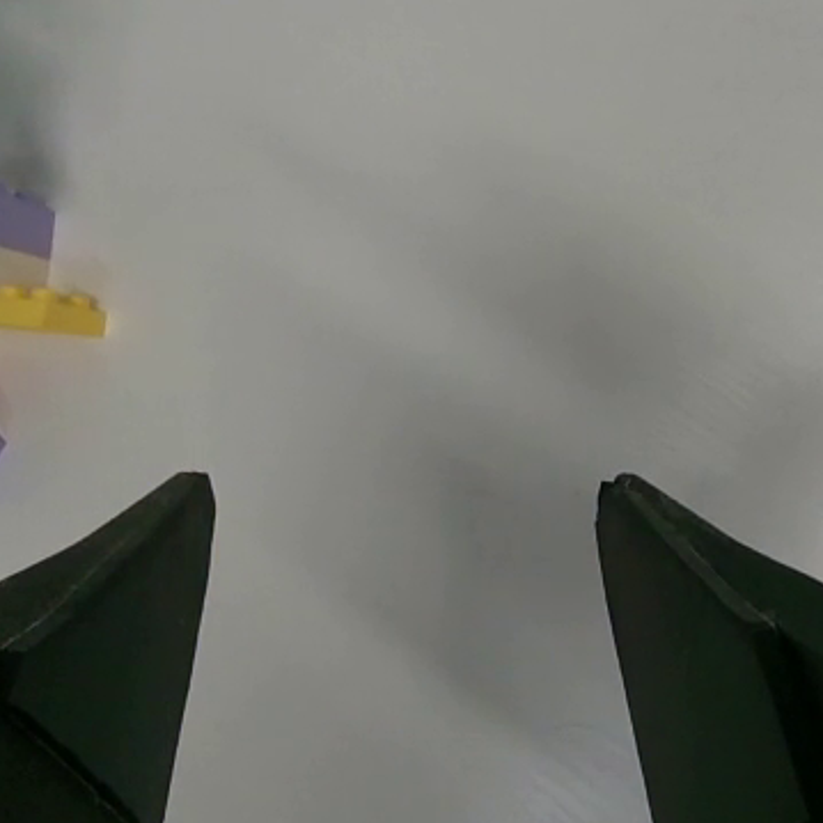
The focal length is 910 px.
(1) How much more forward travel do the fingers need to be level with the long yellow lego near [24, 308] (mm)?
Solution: 143 mm
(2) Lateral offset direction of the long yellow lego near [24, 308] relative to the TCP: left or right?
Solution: Left
